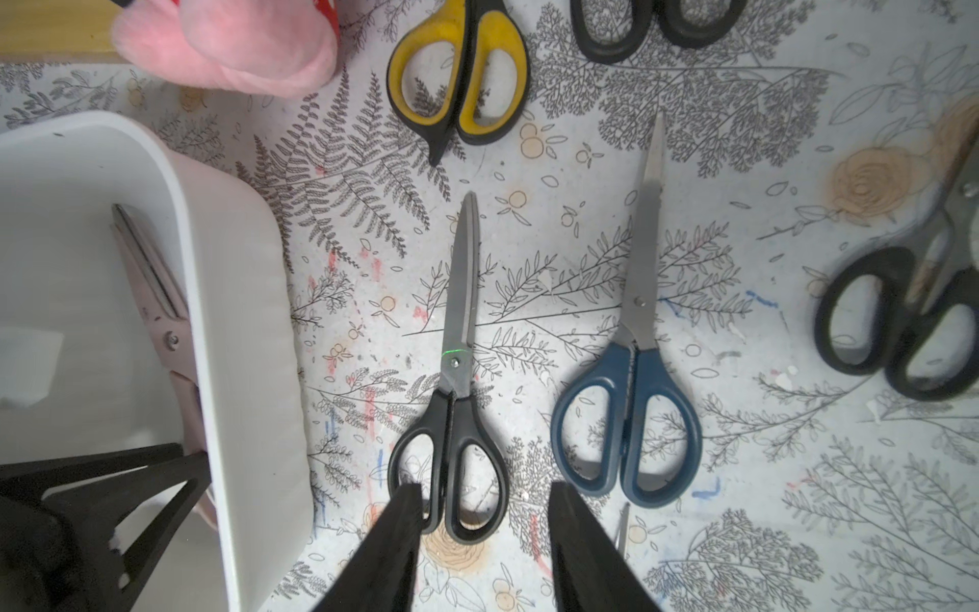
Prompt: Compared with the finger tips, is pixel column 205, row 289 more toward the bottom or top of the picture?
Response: top

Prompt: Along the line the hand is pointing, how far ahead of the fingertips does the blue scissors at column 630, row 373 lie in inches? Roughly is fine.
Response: 3

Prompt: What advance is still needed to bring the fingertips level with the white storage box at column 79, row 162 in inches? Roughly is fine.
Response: 4

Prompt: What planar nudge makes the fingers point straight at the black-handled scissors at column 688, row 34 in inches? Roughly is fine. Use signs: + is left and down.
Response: (-3, -5)

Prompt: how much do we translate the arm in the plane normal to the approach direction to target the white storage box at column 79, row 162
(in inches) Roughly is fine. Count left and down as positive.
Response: (8, -3)

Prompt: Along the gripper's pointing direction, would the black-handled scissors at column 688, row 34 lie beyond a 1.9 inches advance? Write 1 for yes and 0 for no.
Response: 1

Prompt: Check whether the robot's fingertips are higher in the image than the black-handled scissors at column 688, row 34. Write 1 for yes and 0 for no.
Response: 0

